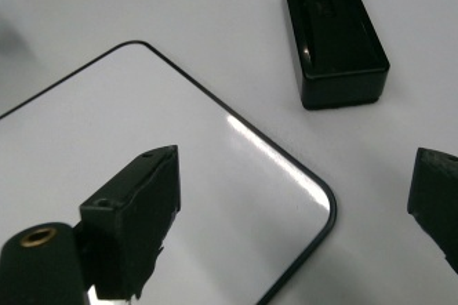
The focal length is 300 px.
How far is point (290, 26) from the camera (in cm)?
20.5
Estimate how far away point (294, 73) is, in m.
0.206
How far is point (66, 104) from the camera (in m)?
0.204
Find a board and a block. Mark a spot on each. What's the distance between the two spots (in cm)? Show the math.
Board: at (109, 133), depth ≈ 18.7 cm
Block: at (330, 36), depth ≈ 18.2 cm
Gap across the image ≈ 14.9 cm
Depth gap = 18.7 − 18.2 = 0.5 cm
Distance = √(gap across the image² + depth gap²) = √(14.9² + 0.5²) = 14.9 cm
